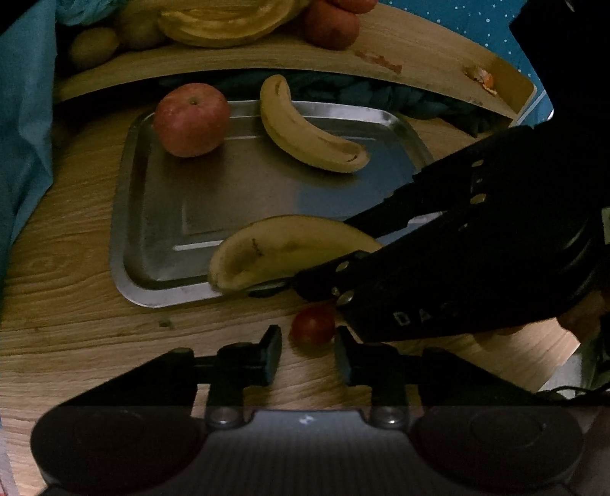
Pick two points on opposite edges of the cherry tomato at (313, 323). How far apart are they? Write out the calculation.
Actual span ≈ 2.5 cm
Edge pixels: (313, 306), (313, 348)
Span in pixels = 348 − 306 = 42 px
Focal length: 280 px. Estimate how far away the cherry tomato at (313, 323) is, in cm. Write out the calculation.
Depth = focal length × actual span ÷ span in pixels = 280 × 2.5 ÷ 42 = 16.7 cm
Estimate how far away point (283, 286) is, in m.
0.178
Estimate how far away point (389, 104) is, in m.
0.303
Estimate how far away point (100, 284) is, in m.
0.158
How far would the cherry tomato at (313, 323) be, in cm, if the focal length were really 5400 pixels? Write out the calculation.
Depth = focal length × actual span ÷ span in pixels = 5400 × 2.5 ÷ 42 = 321.4 cm
